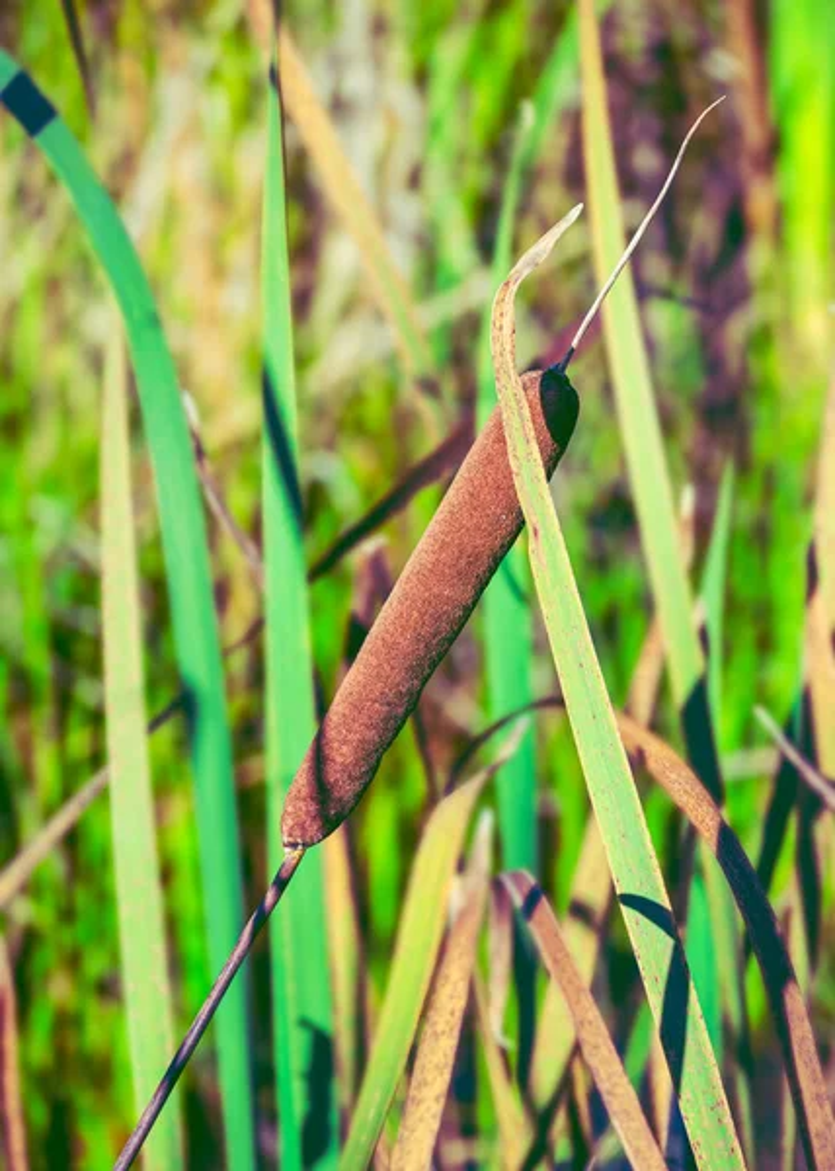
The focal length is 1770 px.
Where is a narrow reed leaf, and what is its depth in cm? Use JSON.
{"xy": [512, 584], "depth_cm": 61.8}
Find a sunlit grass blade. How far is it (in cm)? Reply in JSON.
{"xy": [611, 762], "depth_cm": 42.7}
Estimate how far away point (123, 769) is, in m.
0.534
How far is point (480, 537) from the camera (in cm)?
42.2
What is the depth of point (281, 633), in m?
0.549
